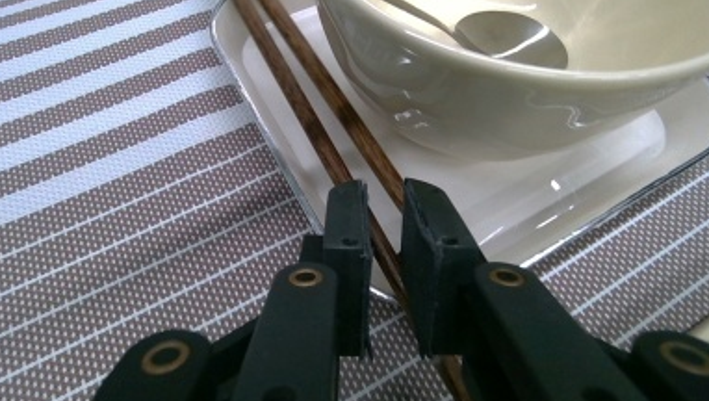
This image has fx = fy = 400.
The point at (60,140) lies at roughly 14.8 centimetres from the camera.
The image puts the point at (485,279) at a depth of 6.7 centimetres.
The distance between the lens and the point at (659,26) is 12.5 centimetres.
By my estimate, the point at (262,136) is 15.0 centimetres from the camera.
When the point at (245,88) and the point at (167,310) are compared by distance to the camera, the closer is the point at (167,310).
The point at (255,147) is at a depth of 14.9 centimetres.
